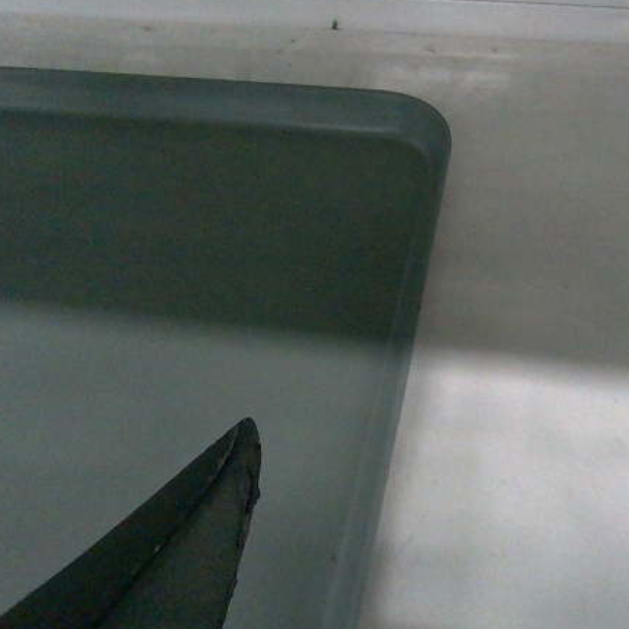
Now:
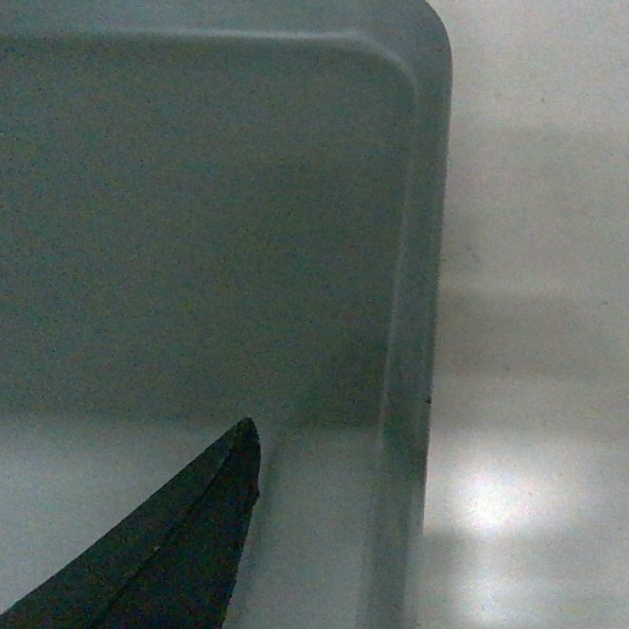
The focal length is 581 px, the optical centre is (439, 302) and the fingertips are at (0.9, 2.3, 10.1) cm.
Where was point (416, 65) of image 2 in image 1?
[430, 150]
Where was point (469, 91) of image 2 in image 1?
[463, 166]
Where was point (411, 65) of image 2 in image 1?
[427, 149]
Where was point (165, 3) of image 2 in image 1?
[281, 106]
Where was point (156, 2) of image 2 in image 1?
[275, 105]
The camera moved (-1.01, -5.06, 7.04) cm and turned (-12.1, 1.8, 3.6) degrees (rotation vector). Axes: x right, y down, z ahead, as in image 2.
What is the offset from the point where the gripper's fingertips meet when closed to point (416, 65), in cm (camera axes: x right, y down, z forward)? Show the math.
Match in image 1: (430, 150)
Lens distortion: small
Without the rotation = (430, 150) rotated by (12.1, -1.8, -3.6) degrees = (396, 10)
Shift in y = 10 - 65 = -55 px
Pixels from centre = 10 - 302 = -292 px
Depth = (focal length * move down - pixels from centre * move ahead) / shift = (581 * (-5.06) - (-292) * 7.04) / (-55) = (-2939.86 - (-2055.68)) / (-55) = -884.18 / (-55) = 16.1 cm
Right of the camera = (x - centre x) * depth / focal length = (416 - 439) * 16.1 / 581 = -0.6 cm
Down from the camera = (y - centre y) * depth / focal length = (65 - 302) * 16.1 / 581 = -6.6 cm
Offset = (right, down, depth) - fingertips = (-0.6, -6.6, 16.1) - (0.9, 2.3, 10.1) = (-1.5, -8.9, 6.0) cm
If I closed now, would that point be between the fingertips? no
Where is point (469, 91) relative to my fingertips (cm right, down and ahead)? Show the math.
Match in image 1: (463, 166)
Lens distortion: small
Without the rotation = (463, 166) rotated by (12.1, -1.8, -3.6) degrees = (433, 27)
Shift in y = 27 - 91 = -64 px
Pixels from centre = 27 - 302 = -275 px
Depth = (focal length * move down - pixels from centre * move ahead) / shift = (581 * (-5.06) - (-275) * 7.04) / (-64) = (-2939.86 - (-1936)) / (-64) = -1003.86 / (-64) = 15.7 cm
Right of the camera = (x - centre x) * depth / focal length = (469 - 439) * 15.7 / 581 = 0.8 cm
Down from the camera = (y - centre y) * depth / focal length = (91 - 302) * 15.7 / 581 = -5.7 cm
Offset = (right, down, depth) - fingertips = (0.8, -5.7, 15.7) - (0.9, 2.3, 10.1) = (-0.1, -8.0, 5.6) cm
If I closed now, would that point be between the fingertips? no
